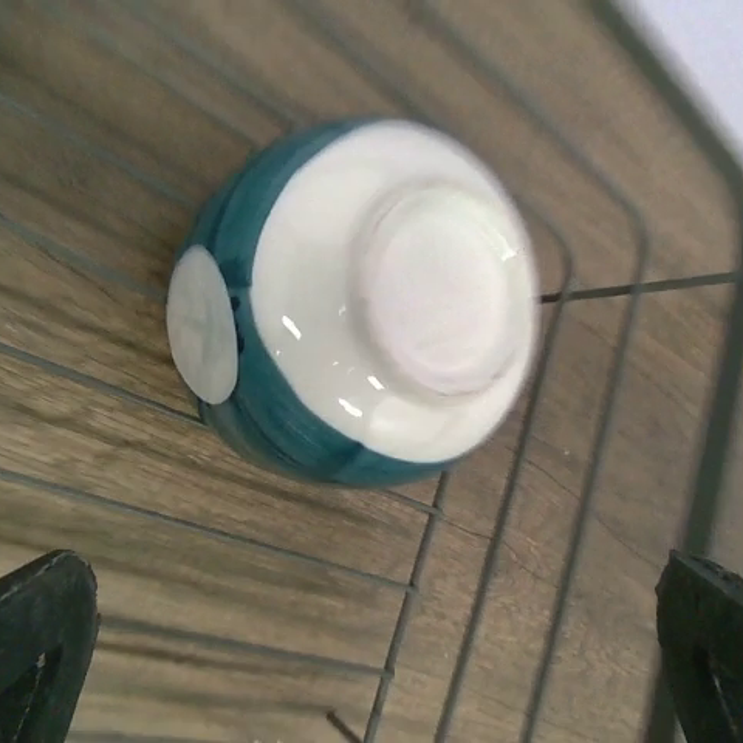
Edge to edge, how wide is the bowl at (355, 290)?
4.0 inches
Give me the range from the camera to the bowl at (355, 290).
5.7 inches
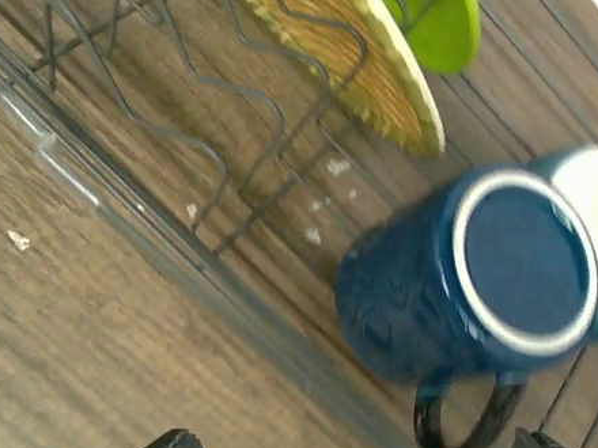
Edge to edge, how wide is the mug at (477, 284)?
3.0 inches
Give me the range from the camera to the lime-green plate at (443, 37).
10.2 inches
